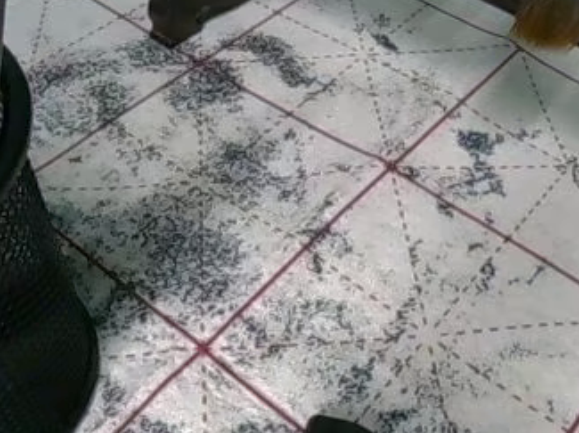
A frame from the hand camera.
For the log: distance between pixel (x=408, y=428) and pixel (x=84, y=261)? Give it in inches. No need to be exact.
4 inches
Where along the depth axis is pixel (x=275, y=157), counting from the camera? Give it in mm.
258 millimetres
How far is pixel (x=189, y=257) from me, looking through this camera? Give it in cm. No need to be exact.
23 centimetres
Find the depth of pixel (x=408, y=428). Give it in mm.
192 millimetres
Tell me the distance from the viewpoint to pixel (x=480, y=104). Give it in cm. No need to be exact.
28 centimetres
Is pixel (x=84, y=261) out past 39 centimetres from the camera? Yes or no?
No
